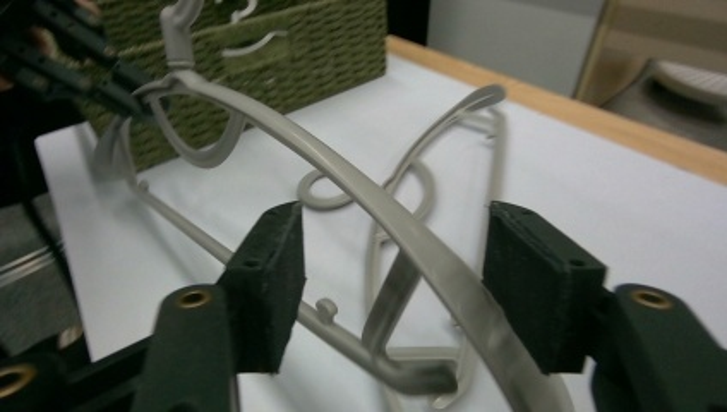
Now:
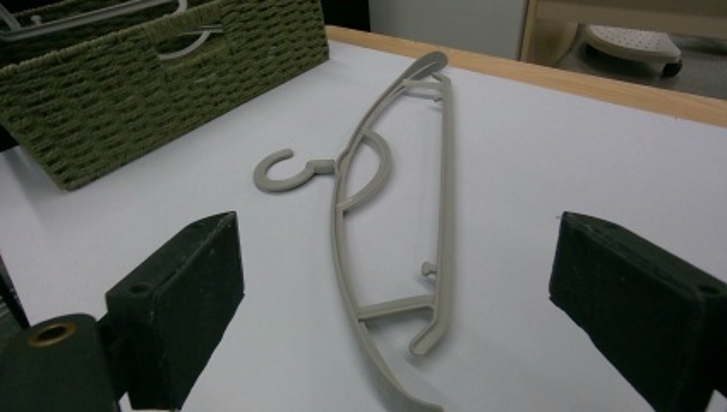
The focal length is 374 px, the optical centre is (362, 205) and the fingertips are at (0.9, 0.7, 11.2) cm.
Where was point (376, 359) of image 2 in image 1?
[395, 407]
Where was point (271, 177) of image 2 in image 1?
[314, 193]
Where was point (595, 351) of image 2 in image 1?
out of view
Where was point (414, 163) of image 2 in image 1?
[457, 200]
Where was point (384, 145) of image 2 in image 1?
[430, 176]
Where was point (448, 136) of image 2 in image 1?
[496, 178]
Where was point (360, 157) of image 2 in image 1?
[405, 185]
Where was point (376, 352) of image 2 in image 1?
[396, 402]
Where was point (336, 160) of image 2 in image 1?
[381, 186]
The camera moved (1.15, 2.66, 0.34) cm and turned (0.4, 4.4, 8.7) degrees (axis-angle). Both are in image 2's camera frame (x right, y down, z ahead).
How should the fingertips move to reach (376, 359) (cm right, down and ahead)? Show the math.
Match in image 1: (395, 407)
Lens distortion: small
Corrected for the turn = (395, 407) rotated by (-0.4, -4.4, -8.7) degrees = (397, 404)
Parallax in y = 404 - 359 = 45 px
Pixels from centre = 404 - 205 = 199 px
Depth = (focal length * move down - pixels from centre * move ahead) / parallax = (374 * 2.66 - 199 * 0.34) / 45 = (994.84 - 67.66) / 45 = 927.18 / 45 = 20.6 cm
Right of the camera = (x - centre x) * depth / focal length = (376 - 362) * 20.6 / 374 = 0.8 cm
Down from the camera = (y - centre y) * depth / focal length = (359 - 205) * 20.6 / 374 = 8.5 cm
From the fingertips = (right, down, depth) - fingertips = (0.8, 8.5, 20.6) - (0.9, 0.7, 11.2) = (-0.1, 7.8, 9.4) cm
Between the fingers? no
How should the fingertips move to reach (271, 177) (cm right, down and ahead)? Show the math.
Match in image 1: (314, 193)
Lens distortion: small
Corrected for the turn = (314, 193) rotated by (-0.4, -4.4, -8.7) degrees = (283, 205)
Parallax in y = 205 - 177 = 28 px
Pixels from centre = 205 - 205 = 0 px
Depth = (focal length * move down - pixels from centre * move ahead) / parallax = (374 * 2.66 - 0 * 0.34) / 28 = (994.84 - 0) / 28 = 994.84 / 28 = 35.5 cm
Right of the camera = (x - centre x) * depth / focal length = (271 - 362) * 35.5 / 374 = -8.6 cm
Down from the camera = (y - centre y) * depth / focal length = (177 - 205) * 35.5 / 374 = -2.7 cm
From the fingertips = (right, down, depth) - fingertips = (-8.6, -2.7, 35.5) - (0.9, 0.7, 11.2) = (-9.5, -3.4, 24.3) cm
Between the fingers? no
